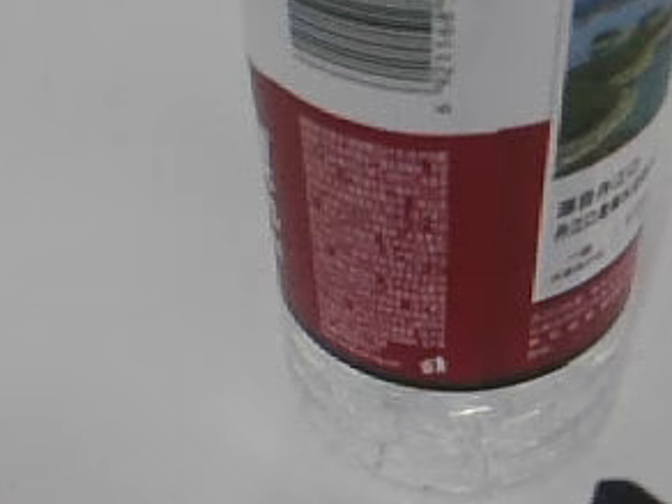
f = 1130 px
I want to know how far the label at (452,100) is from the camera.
~14.7 cm.
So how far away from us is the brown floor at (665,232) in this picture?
I can't spot any brown floor.
